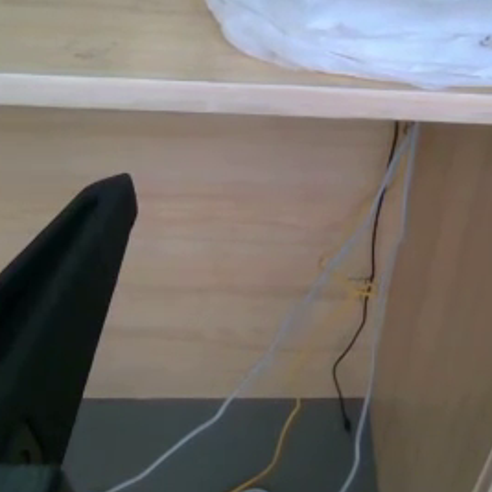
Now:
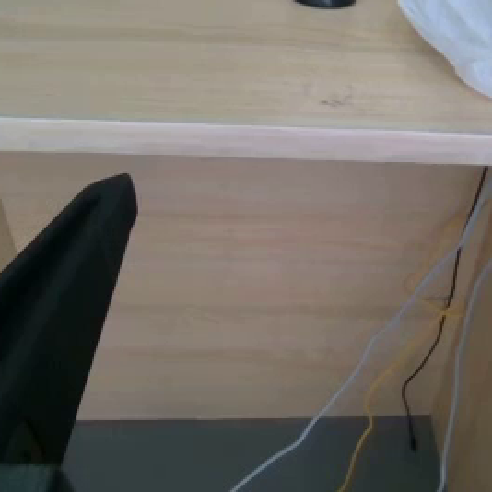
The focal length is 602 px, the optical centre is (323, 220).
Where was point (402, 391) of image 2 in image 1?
[332, 372]
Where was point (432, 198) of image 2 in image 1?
[342, 177]
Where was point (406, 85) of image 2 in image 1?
[172, 41]
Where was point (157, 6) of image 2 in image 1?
out of view
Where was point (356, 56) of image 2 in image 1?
[145, 17]
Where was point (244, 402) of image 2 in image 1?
[179, 381]
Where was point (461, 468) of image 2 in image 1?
[381, 447]
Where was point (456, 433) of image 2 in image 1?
[378, 413]
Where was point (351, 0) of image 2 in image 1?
out of view
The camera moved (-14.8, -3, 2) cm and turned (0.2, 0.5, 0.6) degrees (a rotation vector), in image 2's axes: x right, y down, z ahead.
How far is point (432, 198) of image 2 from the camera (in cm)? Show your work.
Match in image 1: (342, 177)
Lens distortion: small
Without the rotation = (342, 177) rotated by (-0.2, -0.5, -0.6) degrees = (336, 179)
Parallax in x = 336 - 432 = -96 px
Pixels from centre = 336 - 323 = 13 px
Depth = (focal length * move right - pixels from centre * move ahead) / parallax = (602 * (-14.8) - 13 * 2) / (-96) = (-8909.6 - 26) / (-96) = -8935.6 / (-96) = 93.1 cm
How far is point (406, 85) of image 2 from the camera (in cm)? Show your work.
Match in image 1: (172, 41)
Lens distortion: small
Without the rotation = (172, 41) rotated by (-0.2, -0.5, -0.6) degrees = (165, 45)
Parallax in x = 165 - 406 = -241 px
Pixels from centre = 165 - 323 = -158 px
Depth = (focal length * move right - pixels from centre * move ahead) / parallax = (602 * (-14.8) - (-158) * 2) / (-241) = (-8909.6 - (-316)) / (-241) = -8593.6 / (-241) = 35.7 cm
